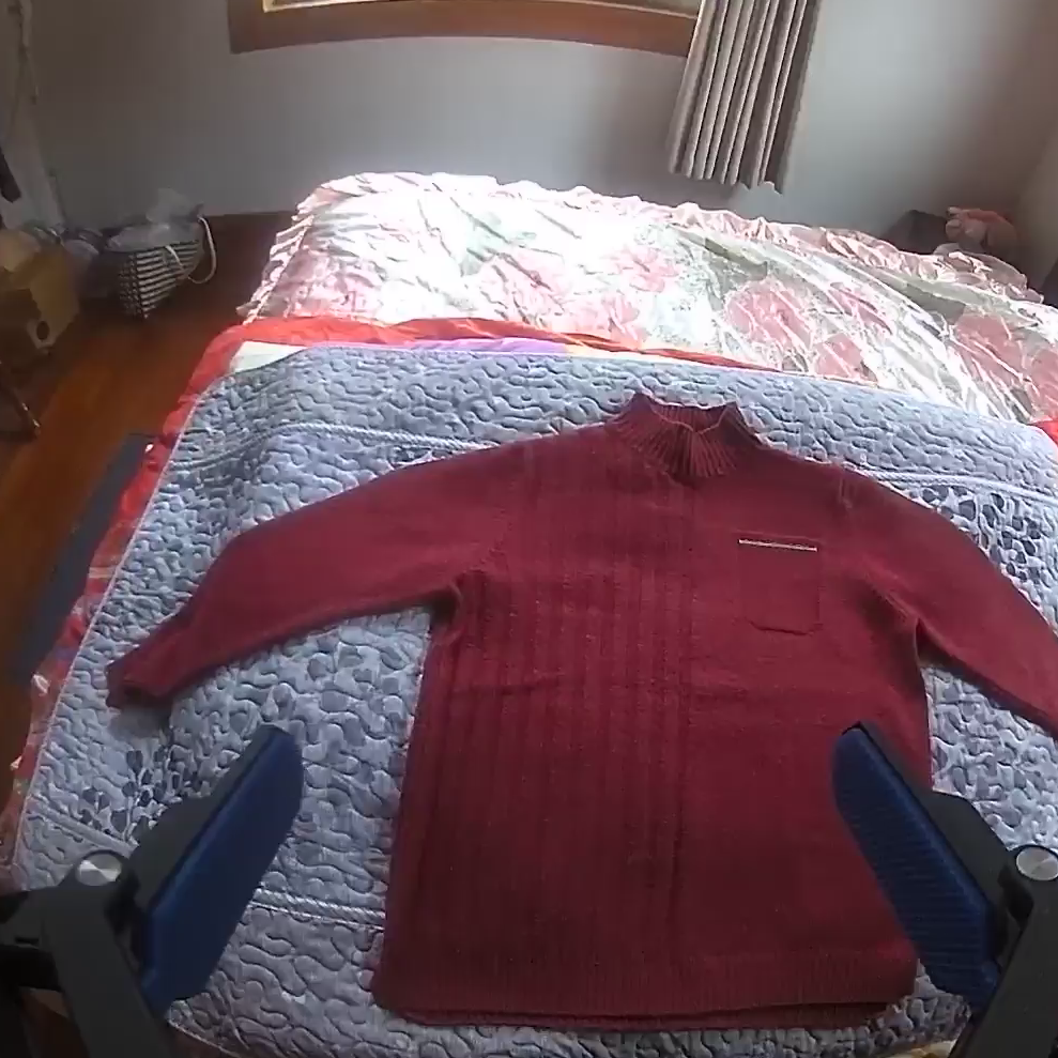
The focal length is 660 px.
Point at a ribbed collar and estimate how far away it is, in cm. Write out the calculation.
Location: (690, 442)
Edges: (617, 433), (758, 448)
Apparent span = √((758 - 617)² + (448 - 433)²) = 142 px
Physical span ≈ 15.3 cm
Depth = focal length · physical span / apparent span = 660 · 15.3 / 142 = 71.1 cm
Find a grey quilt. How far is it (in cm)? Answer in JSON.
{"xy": [292, 432], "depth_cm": 68.0}
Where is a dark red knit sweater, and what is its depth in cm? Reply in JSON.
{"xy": [673, 606], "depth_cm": 60.8}
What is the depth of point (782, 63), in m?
1.367
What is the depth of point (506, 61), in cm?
153.0
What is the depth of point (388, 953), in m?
0.410
